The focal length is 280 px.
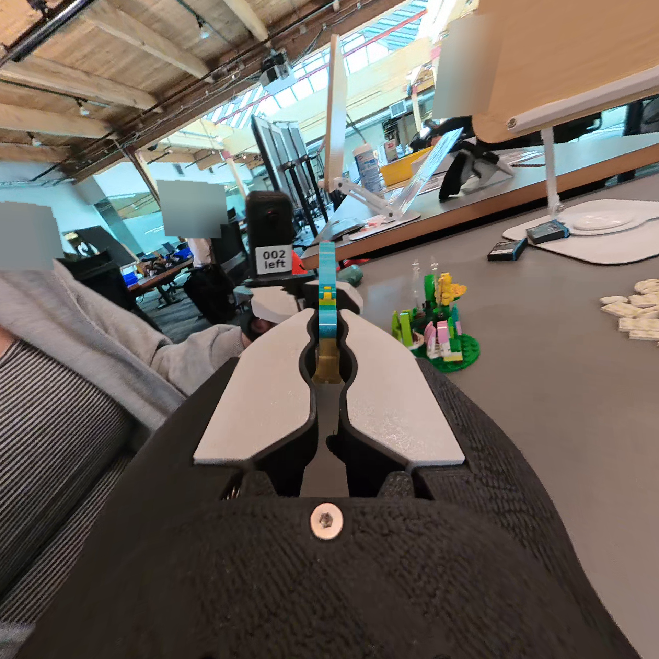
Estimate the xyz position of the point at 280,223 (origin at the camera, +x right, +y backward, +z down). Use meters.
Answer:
(-0.049, -0.275, -0.106)

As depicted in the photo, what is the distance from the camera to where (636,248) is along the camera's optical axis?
31.3cm

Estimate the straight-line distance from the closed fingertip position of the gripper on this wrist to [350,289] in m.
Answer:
0.065

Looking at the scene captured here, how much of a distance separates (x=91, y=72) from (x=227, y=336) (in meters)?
6.133

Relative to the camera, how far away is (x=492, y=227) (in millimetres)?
542

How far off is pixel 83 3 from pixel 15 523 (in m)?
4.366

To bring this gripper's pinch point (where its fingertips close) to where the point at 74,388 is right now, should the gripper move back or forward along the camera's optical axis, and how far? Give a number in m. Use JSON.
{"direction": "forward", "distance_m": 0.137}

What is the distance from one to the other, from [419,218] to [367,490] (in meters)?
0.573

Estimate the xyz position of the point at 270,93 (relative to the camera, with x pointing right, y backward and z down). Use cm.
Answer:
(-104.2, -486.6, -414.7)

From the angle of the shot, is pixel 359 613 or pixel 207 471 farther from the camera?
pixel 207 471

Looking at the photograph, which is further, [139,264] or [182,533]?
[139,264]

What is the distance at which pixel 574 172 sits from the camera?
1.682 ft

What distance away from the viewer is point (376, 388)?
0.083 meters

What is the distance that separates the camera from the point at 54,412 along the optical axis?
0.255 metres

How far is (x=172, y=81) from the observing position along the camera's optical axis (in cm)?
489.2

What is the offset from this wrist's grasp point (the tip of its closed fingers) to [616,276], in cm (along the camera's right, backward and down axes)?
(30.3, -14.8, -4.8)

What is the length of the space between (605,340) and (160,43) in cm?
591.1

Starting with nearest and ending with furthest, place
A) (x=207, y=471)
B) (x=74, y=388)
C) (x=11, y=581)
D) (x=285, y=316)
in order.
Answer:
(x=207, y=471) < (x=285, y=316) < (x=11, y=581) < (x=74, y=388)

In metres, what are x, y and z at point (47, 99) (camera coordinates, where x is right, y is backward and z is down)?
(-4.018, -3.935, -3.270)

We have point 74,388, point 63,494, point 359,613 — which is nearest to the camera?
point 359,613

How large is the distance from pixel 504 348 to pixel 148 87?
23.023ft

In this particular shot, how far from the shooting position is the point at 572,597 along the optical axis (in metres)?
0.044

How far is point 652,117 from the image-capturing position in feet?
6.994

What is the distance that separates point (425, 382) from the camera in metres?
0.085

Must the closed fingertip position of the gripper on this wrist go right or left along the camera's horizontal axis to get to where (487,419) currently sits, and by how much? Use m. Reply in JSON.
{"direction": "right", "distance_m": 0.043}

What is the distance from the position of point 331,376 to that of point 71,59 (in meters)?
5.964
